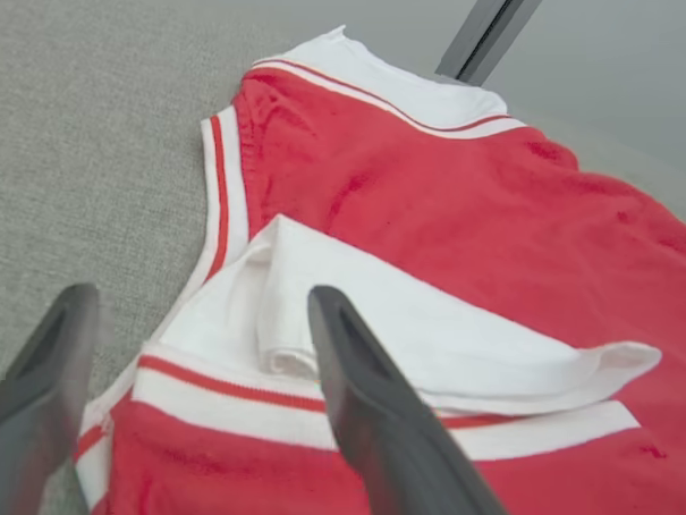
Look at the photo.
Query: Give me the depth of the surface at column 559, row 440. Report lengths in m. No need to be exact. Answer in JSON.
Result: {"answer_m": 0.18}
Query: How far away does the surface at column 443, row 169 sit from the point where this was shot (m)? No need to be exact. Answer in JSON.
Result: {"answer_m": 0.28}
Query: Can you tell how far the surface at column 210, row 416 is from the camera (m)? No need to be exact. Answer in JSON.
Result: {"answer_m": 0.14}
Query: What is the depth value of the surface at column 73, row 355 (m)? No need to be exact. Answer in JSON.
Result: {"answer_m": 0.08}
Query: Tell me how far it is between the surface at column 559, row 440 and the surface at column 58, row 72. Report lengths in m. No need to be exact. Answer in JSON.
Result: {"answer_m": 0.24}
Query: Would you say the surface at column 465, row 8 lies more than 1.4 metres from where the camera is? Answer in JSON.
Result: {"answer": false}
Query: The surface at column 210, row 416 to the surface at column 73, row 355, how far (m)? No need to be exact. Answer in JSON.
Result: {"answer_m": 0.06}
